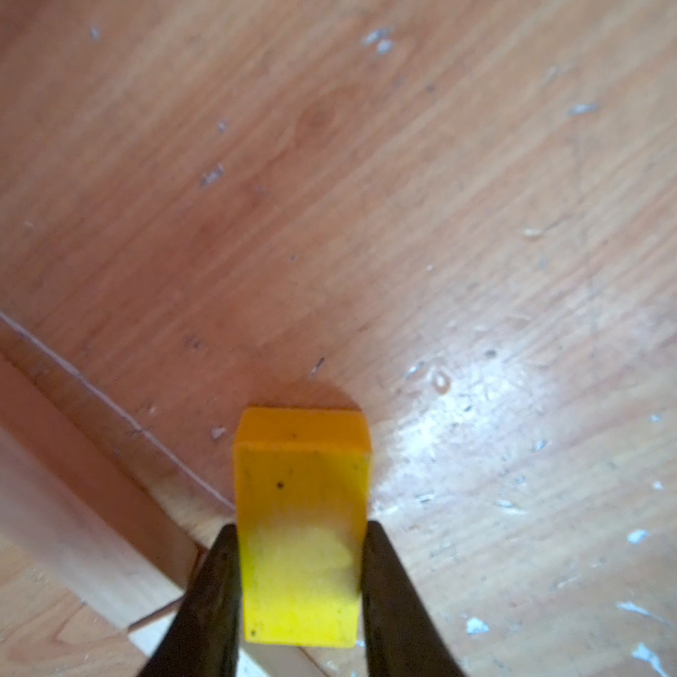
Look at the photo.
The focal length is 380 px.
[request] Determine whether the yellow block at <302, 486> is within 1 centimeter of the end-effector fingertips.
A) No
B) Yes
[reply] A) No
